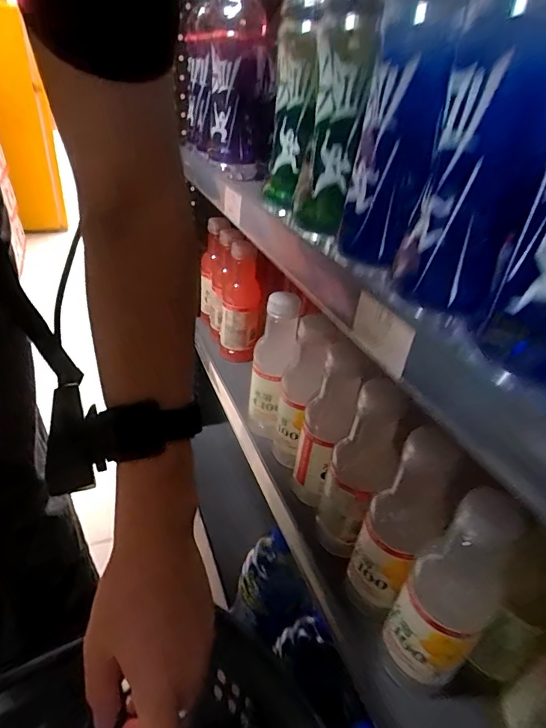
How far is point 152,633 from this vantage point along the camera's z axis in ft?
0.845

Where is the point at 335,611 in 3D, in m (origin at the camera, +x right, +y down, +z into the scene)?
(0.064, 0.254, 0.456)

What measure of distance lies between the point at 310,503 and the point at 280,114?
0.397 m

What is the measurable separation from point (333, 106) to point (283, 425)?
0.351 m

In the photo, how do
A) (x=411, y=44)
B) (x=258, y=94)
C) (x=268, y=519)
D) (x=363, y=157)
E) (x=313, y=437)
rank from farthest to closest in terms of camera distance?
(x=268, y=519) > (x=258, y=94) > (x=313, y=437) > (x=363, y=157) > (x=411, y=44)

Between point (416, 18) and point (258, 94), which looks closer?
point (416, 18)

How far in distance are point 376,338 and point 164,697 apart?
0.792 feet

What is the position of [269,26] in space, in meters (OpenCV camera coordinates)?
(-0.004, -0.395, 0.519)

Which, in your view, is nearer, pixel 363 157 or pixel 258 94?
pixel 363 157

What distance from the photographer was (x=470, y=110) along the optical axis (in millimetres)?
208

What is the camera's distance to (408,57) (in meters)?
0.244

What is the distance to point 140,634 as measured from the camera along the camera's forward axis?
258 mm

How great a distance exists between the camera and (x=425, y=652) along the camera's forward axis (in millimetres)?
339

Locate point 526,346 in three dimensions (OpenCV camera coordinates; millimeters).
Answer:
(109, -8, 190)

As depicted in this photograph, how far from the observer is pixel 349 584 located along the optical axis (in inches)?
17.63

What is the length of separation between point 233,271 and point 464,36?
507mm

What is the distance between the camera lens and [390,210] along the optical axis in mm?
282

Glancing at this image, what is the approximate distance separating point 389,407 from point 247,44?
0.441 m

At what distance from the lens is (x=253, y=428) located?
61.0cm

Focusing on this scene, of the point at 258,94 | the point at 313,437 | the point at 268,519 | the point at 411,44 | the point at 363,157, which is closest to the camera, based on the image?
the point at 411,44

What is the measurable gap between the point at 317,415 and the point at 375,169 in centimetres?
26.5

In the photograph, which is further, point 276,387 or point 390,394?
point 276,387

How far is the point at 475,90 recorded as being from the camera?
8.03 inches
